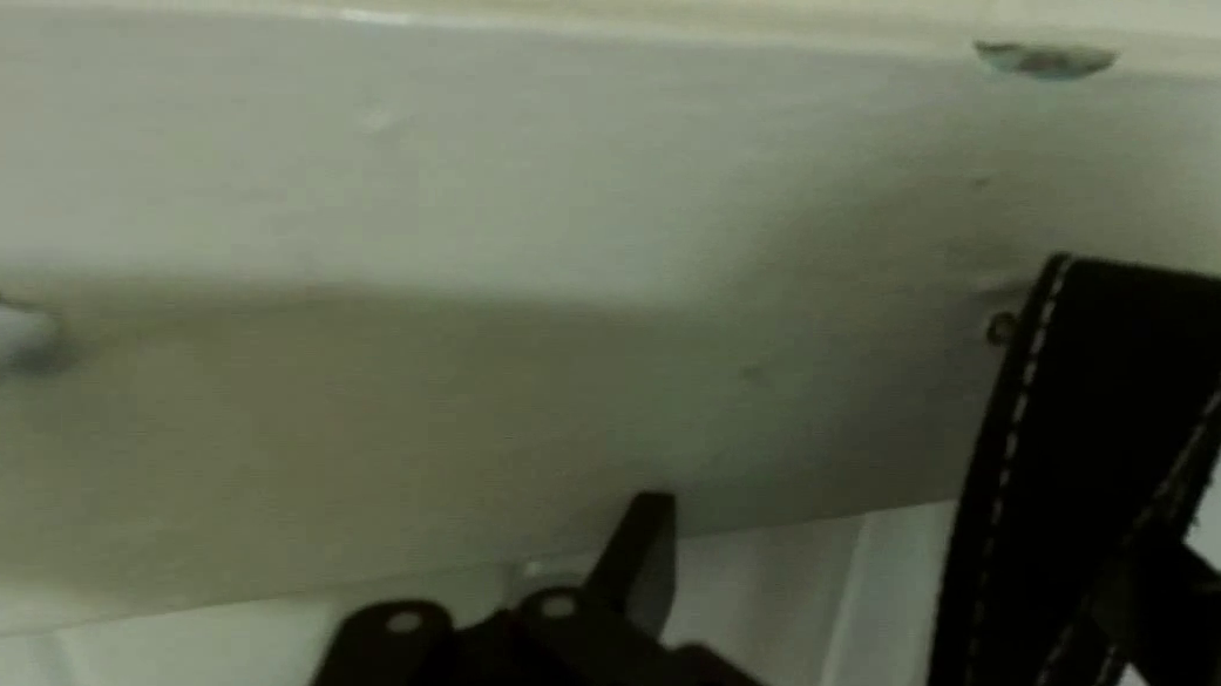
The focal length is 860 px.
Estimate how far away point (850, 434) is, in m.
0.17
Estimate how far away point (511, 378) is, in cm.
13.8
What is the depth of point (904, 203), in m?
0.14
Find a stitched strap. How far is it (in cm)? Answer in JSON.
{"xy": [1135, 341], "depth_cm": 13.2}
